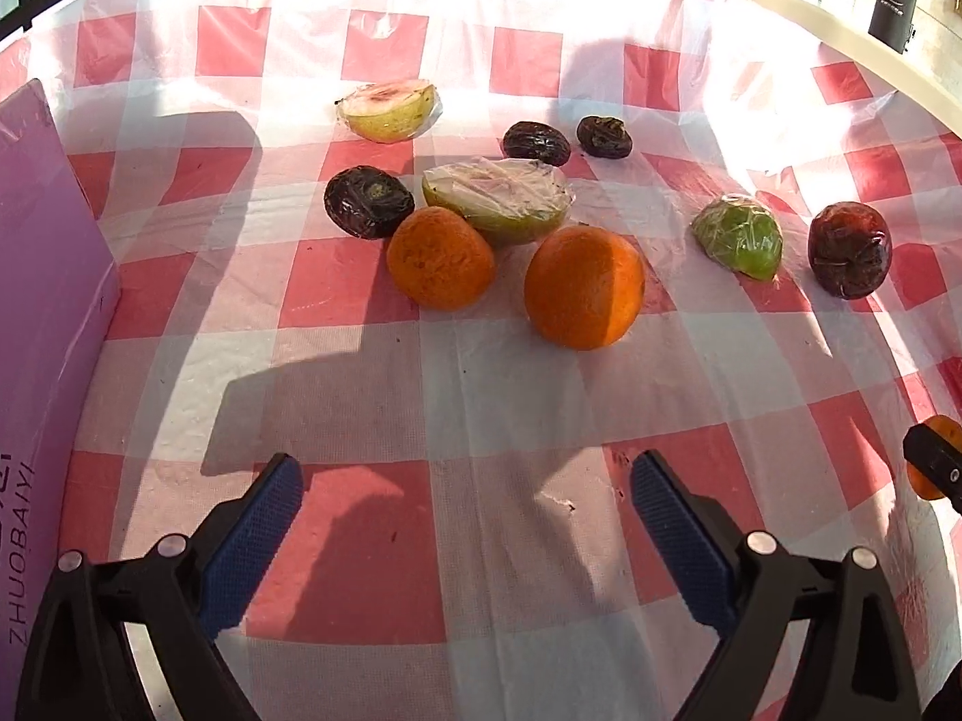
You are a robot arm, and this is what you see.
1. Does the orange seen at [585, 276] measure less than 3.2 inches from side to side? True or false?
True.
2. What depth would a depth sensor at the camera report for the orange seen at [585, 276]?
Roughly 5.1 inches from the viewpoint.
3. Checking: how far is the dark wrinkled fruit seen at [369, 202] from my camera right now?
About 6.8 inches.
